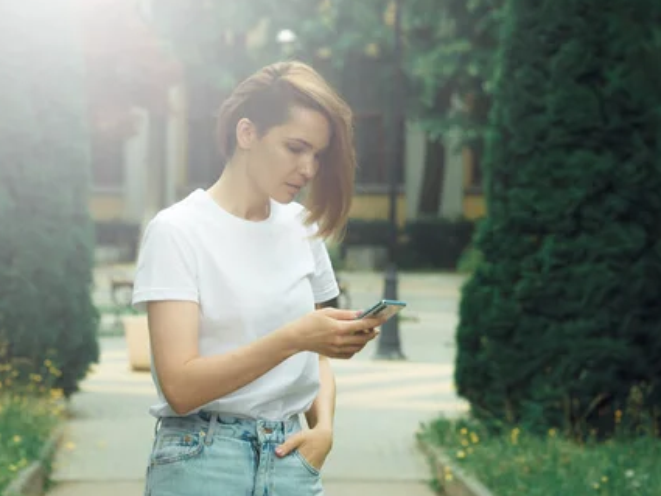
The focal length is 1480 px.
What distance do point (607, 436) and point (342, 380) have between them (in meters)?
6.26

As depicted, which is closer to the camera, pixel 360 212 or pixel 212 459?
pixel 212 459

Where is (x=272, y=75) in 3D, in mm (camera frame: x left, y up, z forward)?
(126, 377, 3233)

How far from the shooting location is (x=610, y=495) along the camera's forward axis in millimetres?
7385

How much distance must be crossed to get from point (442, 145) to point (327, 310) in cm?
4129

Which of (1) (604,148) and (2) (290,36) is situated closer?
(1) (604,148)

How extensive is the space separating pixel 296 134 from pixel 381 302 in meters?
0.46

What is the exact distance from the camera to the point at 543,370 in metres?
9.51

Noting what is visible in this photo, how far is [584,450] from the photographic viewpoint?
8833 millimetres

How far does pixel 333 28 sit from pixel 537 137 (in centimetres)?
2576

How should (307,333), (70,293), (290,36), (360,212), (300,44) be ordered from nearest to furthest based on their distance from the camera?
(307,333), (70,293), (290,36), (300,44), (360,212)

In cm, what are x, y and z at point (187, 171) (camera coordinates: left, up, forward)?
(473, 252, 4886)

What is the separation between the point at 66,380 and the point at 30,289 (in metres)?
0.77

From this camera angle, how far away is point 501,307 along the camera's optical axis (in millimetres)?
9625

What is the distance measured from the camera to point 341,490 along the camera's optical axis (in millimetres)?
8877

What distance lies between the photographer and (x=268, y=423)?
325 cm

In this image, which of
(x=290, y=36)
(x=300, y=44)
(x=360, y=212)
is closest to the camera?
(x=290, y=36)

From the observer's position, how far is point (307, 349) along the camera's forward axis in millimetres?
3018

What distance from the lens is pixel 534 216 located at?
9621 mm

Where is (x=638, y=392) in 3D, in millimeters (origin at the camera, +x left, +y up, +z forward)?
(-1944, -913, 9414)

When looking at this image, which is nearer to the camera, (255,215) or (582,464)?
(255,215)

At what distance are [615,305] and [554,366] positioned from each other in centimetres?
54

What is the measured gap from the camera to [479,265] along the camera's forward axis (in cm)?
991
